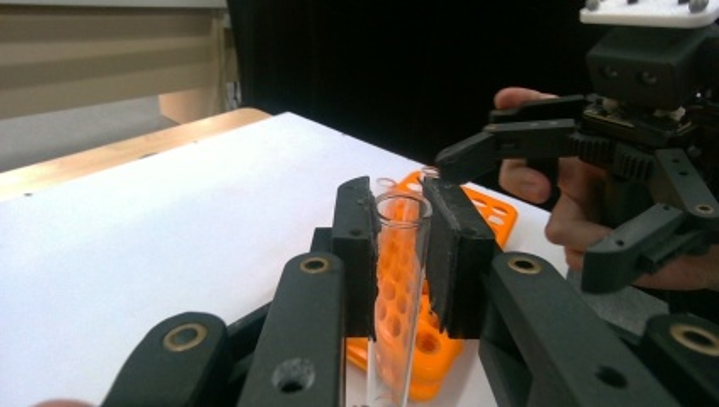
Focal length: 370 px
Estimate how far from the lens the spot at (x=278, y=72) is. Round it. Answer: ~1.47 meters
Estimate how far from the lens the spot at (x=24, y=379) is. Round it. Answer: ~0.23 meters
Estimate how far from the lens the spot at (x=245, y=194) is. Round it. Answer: ~0.43 meters
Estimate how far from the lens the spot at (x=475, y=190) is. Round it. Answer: ~0.45 meters
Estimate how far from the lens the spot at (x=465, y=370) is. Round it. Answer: ~0.28 meters
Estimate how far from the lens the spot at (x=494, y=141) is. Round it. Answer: ~0.22 meters
